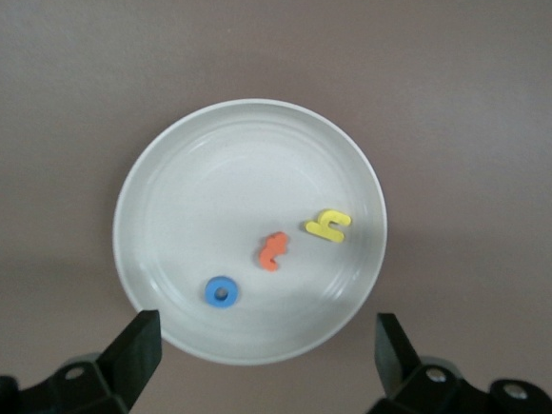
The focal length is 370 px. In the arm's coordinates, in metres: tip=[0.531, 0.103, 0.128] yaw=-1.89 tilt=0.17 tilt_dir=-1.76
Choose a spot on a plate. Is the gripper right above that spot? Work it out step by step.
Plate: pixel (178, 157)
Spot straight below the gripper: (251, 247)
Error right in the picture ~ -0.052 m
Error up in the picture ~ 0.072 m
Picture right, in the arm's axes = (cos(yaw), sin(yaw)) = (cos(-1.89), sin(-1.89)) = (-0.314, -0.949)
Picture up, in the arm's axes = (-sin(yaw), cos(yaw)) = (0.949, -0.314)
Move = error right * picture right + error up * picture up = -0.052 * (-0.314, -0.949) + 0.072 * (0.949, -0.314) = (0.085, 0.027) m
Target = tip + move = (0.531, 0.103) + (0.085, 0.027) = (0.616, 0.130) m
Length of the move = sqrt(0.085**2 + 0.027**2) = 0.089 m
Lined up (within 0.02 m)? 0.089 >= 0.02, so no
